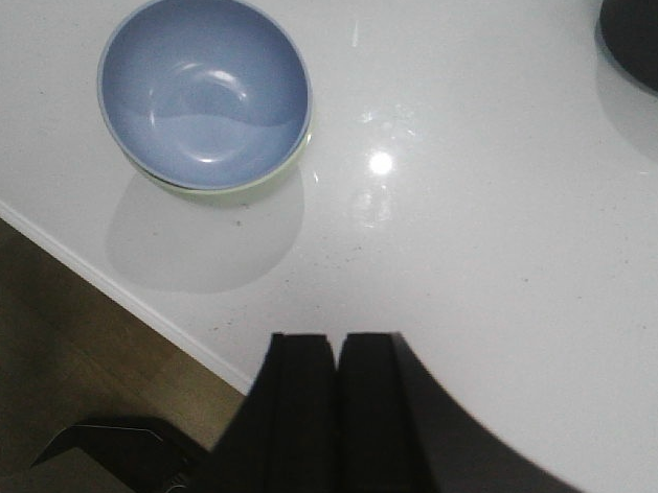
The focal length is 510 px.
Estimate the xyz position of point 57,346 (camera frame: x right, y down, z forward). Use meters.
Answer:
(-0.585, 0.214, 1.121)

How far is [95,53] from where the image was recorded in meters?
0.439

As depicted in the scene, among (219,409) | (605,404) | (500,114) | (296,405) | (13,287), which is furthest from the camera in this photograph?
(13,287)

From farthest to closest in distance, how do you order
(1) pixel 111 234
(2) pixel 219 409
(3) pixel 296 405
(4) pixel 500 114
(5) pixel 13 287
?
(5) pixel 13 287
(2) pixel 219 409
(4) pixel 500 114
(1) pixel 111 234
(3) pixel 296 405

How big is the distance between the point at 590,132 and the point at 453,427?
0.407 meters

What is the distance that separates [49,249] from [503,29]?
0.415 metres

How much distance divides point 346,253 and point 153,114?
0.566 feet

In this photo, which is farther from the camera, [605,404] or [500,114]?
[500,114]

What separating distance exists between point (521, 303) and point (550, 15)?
0.922 ft

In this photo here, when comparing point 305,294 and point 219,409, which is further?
point 219,409

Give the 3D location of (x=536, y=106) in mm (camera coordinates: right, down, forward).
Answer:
(171, -116, 426)

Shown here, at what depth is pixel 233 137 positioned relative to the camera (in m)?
0.386

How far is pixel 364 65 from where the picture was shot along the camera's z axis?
0.441m

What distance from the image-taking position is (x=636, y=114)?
16.71 inches

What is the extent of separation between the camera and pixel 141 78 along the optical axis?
0.356 m

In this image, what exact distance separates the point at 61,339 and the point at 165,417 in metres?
0.293

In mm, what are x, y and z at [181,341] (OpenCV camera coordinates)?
(-98, 63, 346)

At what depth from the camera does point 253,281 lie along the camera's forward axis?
36.1 cm

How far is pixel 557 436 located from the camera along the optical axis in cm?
32.6

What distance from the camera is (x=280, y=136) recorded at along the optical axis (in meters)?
0.373

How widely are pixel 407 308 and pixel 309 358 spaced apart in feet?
0.864

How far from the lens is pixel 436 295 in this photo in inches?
14.19

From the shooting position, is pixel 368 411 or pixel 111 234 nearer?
pixel 368 411
